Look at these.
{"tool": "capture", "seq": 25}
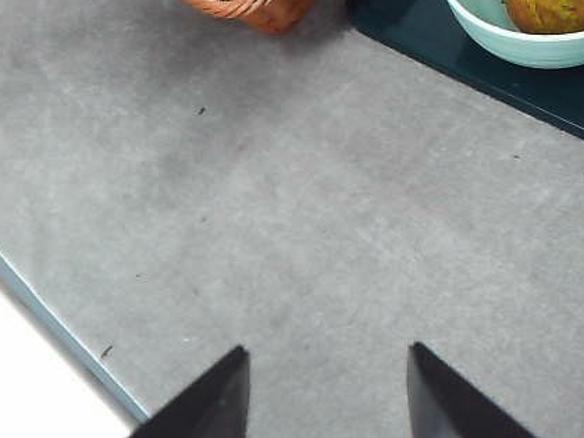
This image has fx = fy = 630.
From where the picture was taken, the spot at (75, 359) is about 0.371 metres away.
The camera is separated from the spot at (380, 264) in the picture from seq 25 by 0.326 metres.
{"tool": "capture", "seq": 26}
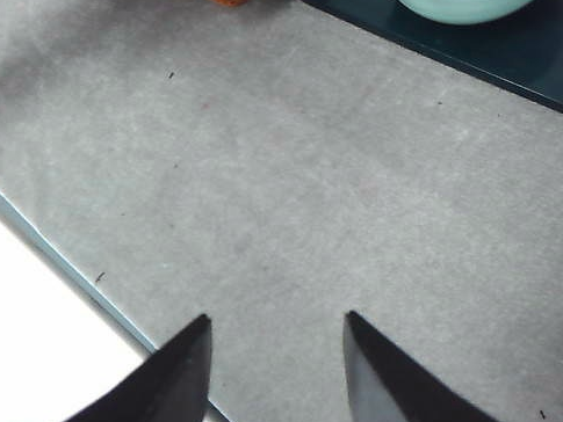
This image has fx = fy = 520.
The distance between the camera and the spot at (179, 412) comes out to 0.094 metres.
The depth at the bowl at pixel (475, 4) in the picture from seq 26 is 0.281 metres.
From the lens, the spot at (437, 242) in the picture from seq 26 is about 0.298 metres away.
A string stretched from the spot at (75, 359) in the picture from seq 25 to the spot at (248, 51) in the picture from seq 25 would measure 0.217 metres.
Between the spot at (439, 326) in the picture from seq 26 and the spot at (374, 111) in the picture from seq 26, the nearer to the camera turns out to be the spot at (439, 326) in the picture from seq 26.
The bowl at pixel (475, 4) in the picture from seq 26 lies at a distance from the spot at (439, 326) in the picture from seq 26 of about 0.174 metres.
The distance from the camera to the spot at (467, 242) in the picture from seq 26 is 0.293 metres.
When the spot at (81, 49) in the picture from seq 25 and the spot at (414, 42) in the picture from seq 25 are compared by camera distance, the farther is the spot at (81, 49) in the picture from seq 25.
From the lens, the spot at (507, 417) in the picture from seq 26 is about 0.261 metres away.
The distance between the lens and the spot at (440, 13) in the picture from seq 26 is 0.298 metres.
